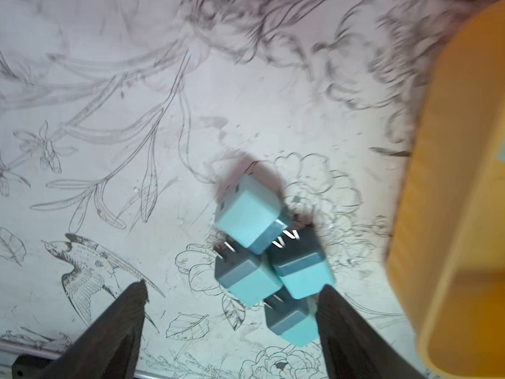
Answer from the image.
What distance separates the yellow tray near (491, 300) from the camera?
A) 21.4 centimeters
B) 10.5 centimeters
A) 21.4 centimeters
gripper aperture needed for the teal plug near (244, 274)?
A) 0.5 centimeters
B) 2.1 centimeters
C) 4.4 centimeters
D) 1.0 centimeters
C) 4.4 centimeters
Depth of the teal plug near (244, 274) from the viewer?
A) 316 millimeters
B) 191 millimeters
B) 191 millimeters
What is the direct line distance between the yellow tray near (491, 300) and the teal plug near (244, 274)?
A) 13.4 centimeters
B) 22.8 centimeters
B) 22.8 centimeters
